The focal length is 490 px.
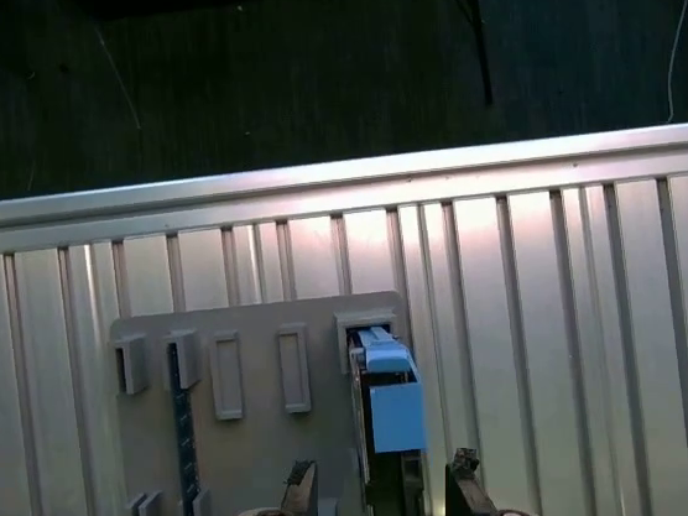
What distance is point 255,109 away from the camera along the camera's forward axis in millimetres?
1178

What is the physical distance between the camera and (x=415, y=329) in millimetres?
347

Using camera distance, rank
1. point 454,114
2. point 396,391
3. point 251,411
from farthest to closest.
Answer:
point 454,114 → point 251,411 → point 396,391

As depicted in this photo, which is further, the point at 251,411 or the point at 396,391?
the point at 251,411

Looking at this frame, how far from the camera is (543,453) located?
34.4 centimetres

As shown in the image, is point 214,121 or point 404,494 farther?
point 214,121

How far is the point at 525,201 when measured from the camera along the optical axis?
0.353 meters

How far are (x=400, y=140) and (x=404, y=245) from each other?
86.8cm

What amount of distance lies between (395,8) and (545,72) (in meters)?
0.395

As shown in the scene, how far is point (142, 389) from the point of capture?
33.8 cm

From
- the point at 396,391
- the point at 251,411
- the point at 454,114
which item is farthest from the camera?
the point at 454,114

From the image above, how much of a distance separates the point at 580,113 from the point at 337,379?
1.114 metres

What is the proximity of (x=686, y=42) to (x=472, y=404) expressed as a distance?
1.304 meters

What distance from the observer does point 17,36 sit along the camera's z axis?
1192 mm

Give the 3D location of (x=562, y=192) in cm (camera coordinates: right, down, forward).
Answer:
(15.9, -4.8, 35.4)

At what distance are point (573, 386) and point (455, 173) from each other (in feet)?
0.576

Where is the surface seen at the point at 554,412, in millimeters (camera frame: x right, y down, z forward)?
(152, 111, 345)

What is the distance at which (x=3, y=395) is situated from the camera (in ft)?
1.134

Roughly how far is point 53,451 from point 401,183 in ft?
1.028

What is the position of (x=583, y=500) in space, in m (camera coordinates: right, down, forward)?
(0.173, 0.175, 0.342)

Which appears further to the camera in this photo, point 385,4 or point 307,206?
point 385,4

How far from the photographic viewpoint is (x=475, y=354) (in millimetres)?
347

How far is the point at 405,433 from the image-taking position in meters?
0.189
